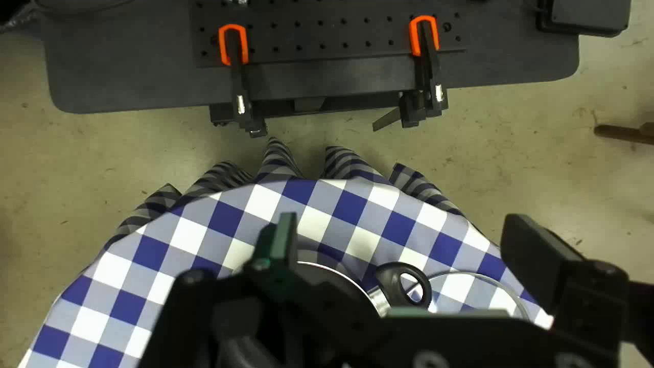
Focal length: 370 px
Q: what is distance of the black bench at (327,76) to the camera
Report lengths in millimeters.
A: Depth: 427 millimeters.
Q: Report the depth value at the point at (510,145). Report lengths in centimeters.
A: The depth is 140 centimeters.
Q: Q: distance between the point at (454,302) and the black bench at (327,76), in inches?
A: ~16 inches
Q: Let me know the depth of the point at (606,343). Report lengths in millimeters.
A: The depth is 80 millimeters.
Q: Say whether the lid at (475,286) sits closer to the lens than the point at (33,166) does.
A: yes
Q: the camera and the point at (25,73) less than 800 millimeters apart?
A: no
